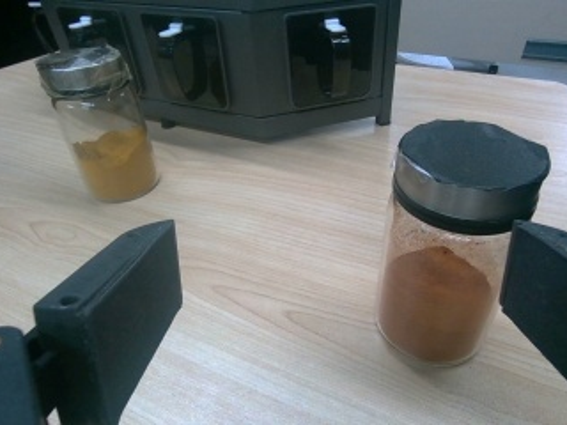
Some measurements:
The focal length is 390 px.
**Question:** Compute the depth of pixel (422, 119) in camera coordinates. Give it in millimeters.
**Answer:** approximately 460 mm

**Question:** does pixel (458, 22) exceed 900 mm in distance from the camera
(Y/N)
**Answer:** Y

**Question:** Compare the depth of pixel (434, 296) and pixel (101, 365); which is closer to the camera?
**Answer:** pixel (101, 365)

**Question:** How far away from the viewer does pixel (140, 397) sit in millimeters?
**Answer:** approximately 207 mm

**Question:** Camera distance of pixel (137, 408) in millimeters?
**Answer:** approximately 202 mm

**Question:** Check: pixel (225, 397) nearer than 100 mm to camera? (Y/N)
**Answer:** N

